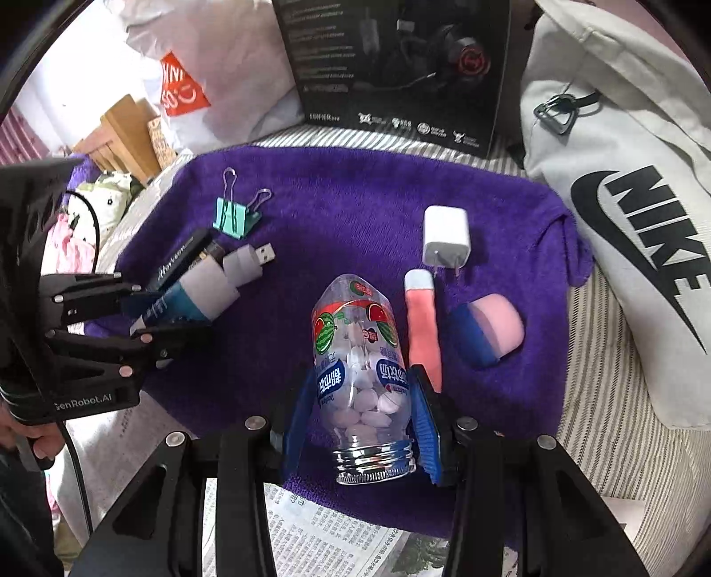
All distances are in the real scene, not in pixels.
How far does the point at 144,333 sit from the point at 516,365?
0.199m

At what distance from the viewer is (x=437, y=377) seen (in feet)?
0.413

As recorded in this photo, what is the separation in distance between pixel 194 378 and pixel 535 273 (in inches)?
8.74

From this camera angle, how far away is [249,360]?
153mm

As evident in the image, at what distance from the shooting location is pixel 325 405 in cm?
9.6

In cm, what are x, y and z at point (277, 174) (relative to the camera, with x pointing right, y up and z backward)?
(-7.2, 10.9, -20.8)

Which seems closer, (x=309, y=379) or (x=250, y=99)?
(x=309, y=379)

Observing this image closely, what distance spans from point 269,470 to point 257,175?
0.748 ft

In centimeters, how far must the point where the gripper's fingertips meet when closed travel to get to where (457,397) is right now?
5.1

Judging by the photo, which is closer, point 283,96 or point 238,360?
point 238,360

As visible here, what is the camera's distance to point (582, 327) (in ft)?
0.457

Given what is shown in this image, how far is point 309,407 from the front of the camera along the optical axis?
9.7cm

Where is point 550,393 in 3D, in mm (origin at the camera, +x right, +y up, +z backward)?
(87, -42, -98)

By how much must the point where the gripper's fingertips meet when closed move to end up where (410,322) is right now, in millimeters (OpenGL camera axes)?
(25, 26, -11)

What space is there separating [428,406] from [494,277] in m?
0.106

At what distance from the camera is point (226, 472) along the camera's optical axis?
53 millimetres

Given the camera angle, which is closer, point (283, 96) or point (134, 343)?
point (134, 343)

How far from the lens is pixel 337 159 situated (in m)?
0.186

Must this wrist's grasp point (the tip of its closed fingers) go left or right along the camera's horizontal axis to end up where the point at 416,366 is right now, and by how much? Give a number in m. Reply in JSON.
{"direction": "right", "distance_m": 0.021}

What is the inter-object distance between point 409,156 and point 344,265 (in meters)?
0.090

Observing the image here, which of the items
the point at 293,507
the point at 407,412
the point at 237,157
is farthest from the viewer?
the point at 237,157

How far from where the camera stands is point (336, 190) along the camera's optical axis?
0.199 metres

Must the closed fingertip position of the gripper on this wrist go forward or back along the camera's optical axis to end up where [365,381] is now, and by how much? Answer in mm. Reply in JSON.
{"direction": "back", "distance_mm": 35}

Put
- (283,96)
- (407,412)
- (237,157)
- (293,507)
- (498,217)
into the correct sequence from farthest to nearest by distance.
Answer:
1. (283,96)
2. (237,157)
3. (498,217)
4. (293,507)
5. (407,412)

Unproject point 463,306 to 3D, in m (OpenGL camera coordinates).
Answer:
(0.052, -0.002, -0.133)

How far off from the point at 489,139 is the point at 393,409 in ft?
0.780

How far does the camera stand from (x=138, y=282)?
18.5cm
